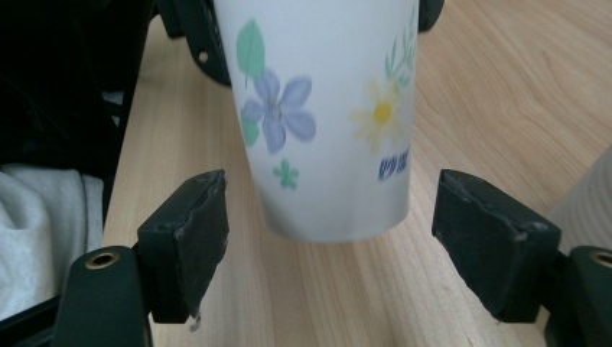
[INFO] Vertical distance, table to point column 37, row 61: 5.0 cm
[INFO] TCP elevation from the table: 7.9 cm
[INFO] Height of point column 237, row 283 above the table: 0.0 cm
